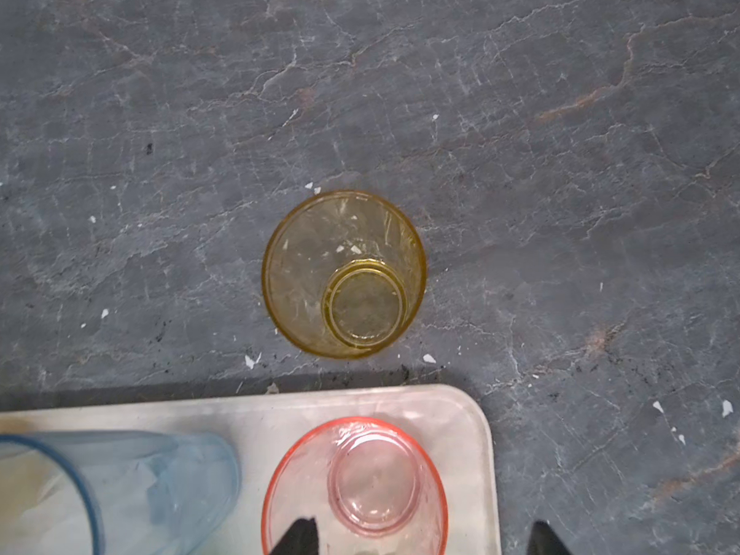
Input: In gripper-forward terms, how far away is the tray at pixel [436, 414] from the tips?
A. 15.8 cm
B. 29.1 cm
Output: A. 15.8 cm
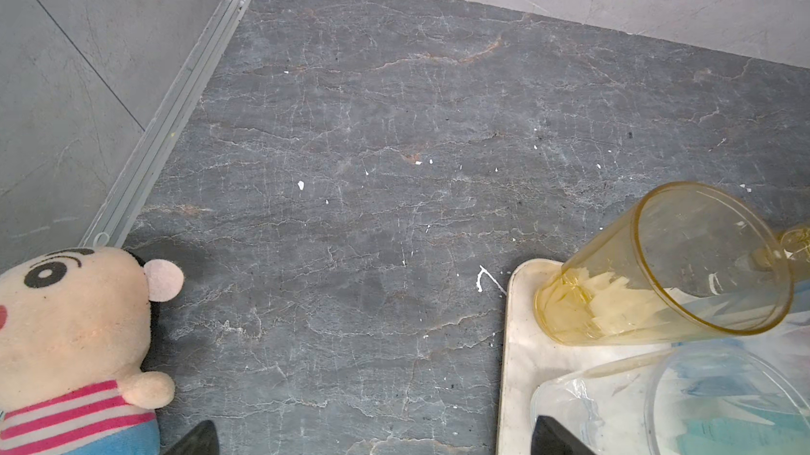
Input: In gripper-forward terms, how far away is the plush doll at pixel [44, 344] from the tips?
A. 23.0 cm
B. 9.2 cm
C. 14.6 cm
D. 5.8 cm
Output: B. 9.2 cm
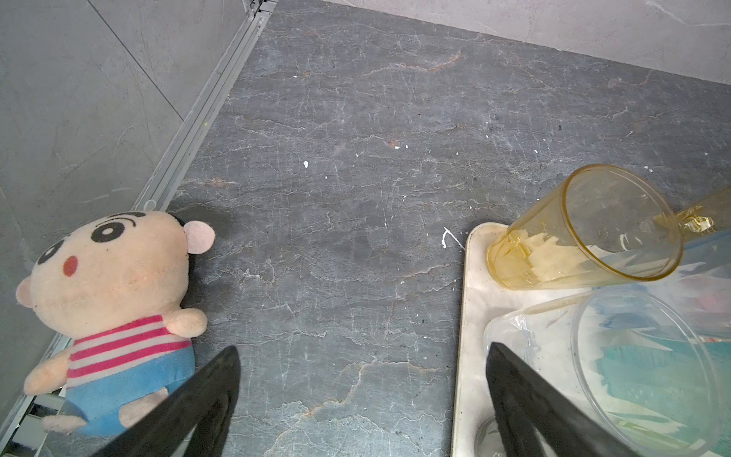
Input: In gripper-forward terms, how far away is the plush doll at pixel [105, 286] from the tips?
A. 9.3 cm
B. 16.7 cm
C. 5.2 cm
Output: A. 9.3 cm
